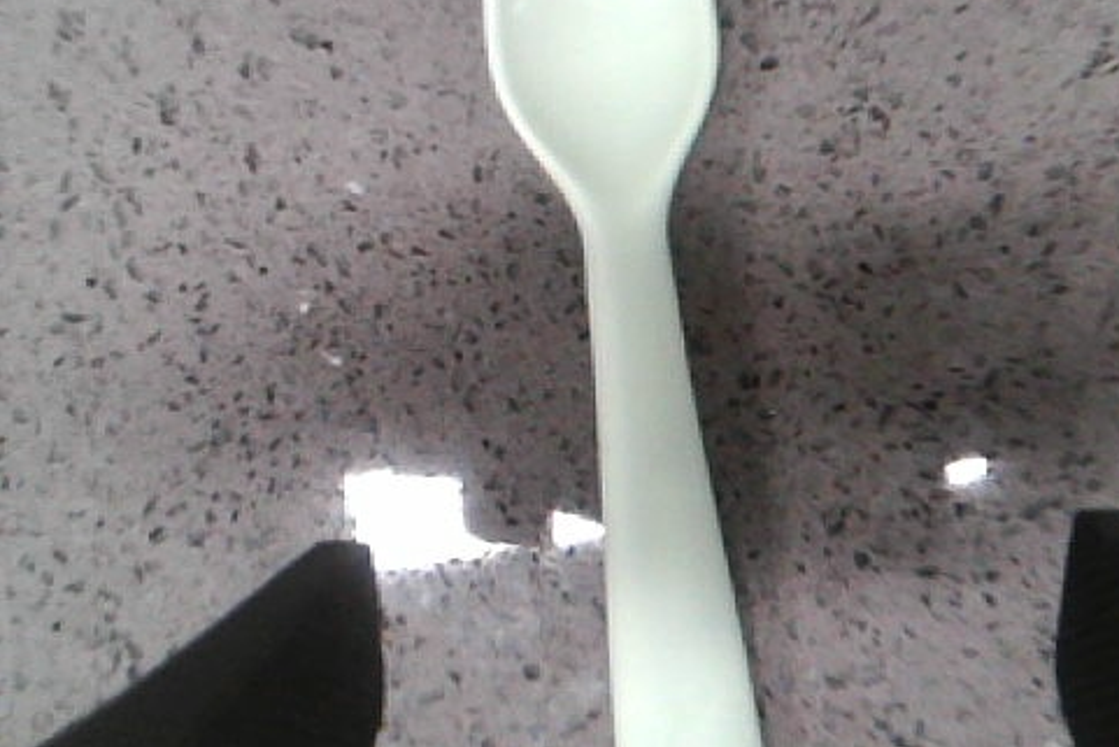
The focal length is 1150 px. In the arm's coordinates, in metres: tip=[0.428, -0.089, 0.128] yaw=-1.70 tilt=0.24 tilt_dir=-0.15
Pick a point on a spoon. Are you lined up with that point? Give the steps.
Spoon: pixel (599, 10)
Where the gripper would land: (712, 475)
Offset right in the image ≈ -0.017 m
Offset up in the image ≈ 0.065 m
Image right, in the arm's axes = (cos(yaw), sin(yaw)) = (cos(-1.70), sin(-1.70)) = (-0.129, -0.992)
Image up, in the arm's axes = (-sin(yaw), cos(yaw)) = (0.992, -0.129)
Move = offset right × image right + offset up × image up = -0.017 × (-0.129, -0.992) + 0.065 × (0.992, -0.129) = (0.067, 0.008) m
Goal = tip + move = (0.428, -0.089) + (0.067, 0.008) = (0.495, -0.081) m
Distance to move = √(0.067² + 0.008²) = 0.067 m
Lined up (within 0.02 m)? 0.067 ≥ 0.02, so no
